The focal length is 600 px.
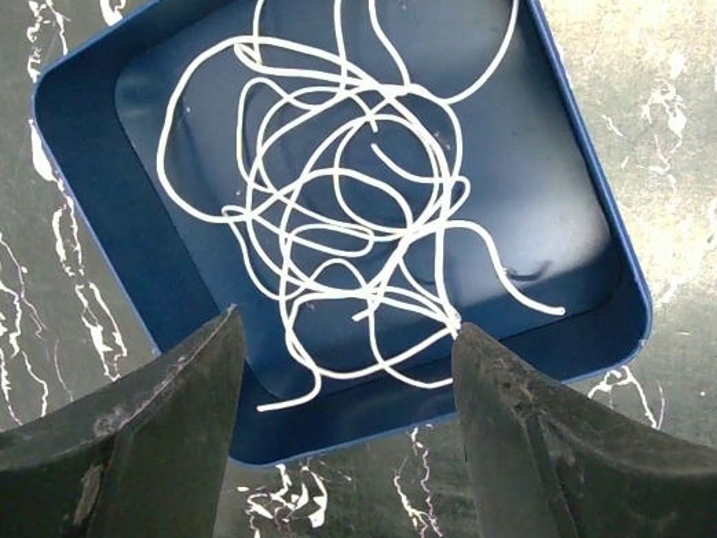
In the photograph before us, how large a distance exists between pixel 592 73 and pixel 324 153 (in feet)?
0.38

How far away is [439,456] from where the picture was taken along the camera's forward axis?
0.998 feet

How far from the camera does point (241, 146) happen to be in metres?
0.27

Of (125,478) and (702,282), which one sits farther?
(702,282)

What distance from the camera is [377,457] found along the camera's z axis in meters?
0.31

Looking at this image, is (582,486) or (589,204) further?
(589,204)

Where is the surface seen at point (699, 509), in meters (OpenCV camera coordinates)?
(0.027, 0.019, 0.048)

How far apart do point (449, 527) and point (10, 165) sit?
0.30 metres

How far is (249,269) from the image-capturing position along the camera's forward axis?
0.29m

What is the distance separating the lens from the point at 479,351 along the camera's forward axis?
117mm

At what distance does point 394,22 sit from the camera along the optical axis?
238 millimetres

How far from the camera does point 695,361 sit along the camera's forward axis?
261 millimetres

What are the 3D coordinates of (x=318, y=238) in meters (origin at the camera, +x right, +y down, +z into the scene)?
(-0.019, -0.014, 0.275)

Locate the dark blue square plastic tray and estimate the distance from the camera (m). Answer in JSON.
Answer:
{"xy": [606, 262], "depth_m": 0.252}

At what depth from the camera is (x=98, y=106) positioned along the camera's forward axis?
0.859 feet

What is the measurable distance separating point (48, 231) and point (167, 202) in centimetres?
7.5

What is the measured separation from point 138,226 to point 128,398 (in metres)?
0.19

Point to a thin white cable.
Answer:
[344,180]
